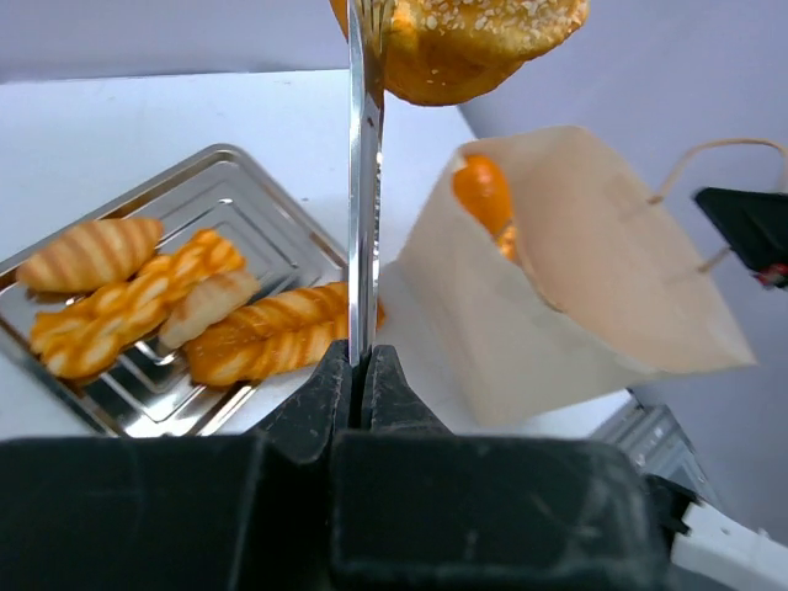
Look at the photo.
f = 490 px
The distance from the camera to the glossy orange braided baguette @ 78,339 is 45.2 cm.
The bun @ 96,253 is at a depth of 46.8 cm.
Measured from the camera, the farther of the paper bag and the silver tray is the silver tray.
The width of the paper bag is 30.8 cm.
